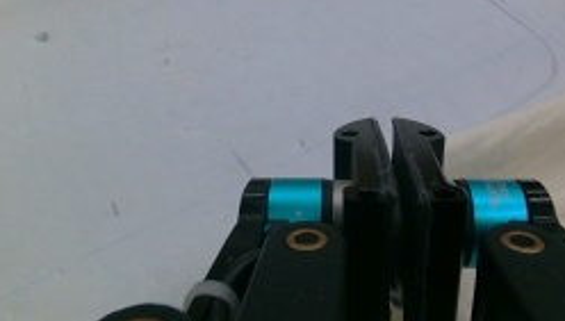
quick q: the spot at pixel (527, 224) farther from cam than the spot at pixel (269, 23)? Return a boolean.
false
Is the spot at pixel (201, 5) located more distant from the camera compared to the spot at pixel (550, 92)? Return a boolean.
true
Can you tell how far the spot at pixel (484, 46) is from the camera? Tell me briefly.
Around 20.8 cm.
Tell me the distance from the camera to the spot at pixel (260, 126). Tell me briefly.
Somewhere near 18.6 cm.
